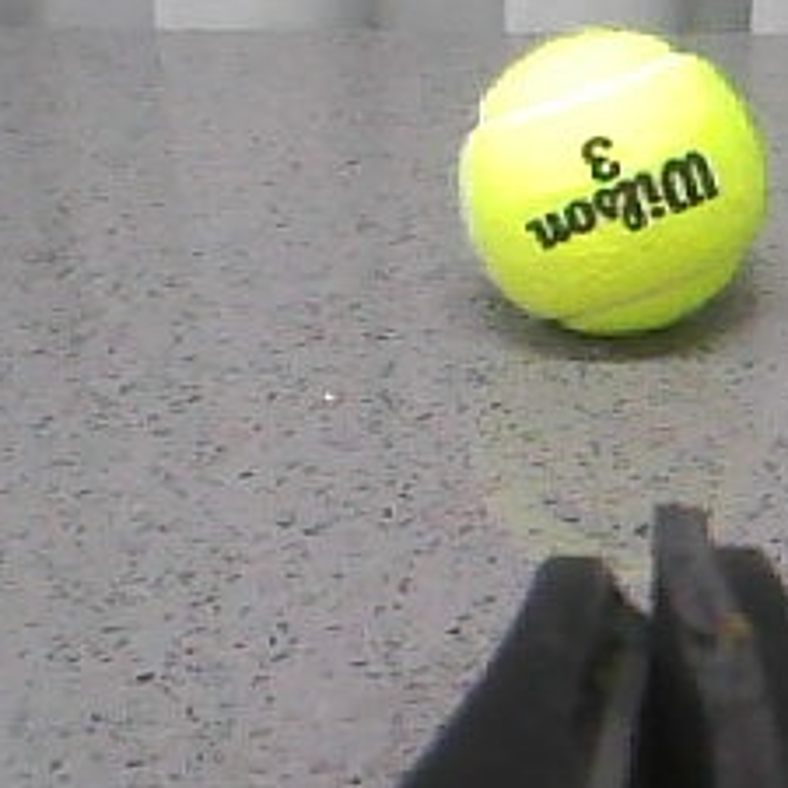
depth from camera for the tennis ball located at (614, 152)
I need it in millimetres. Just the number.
374
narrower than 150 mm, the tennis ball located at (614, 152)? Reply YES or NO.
YES
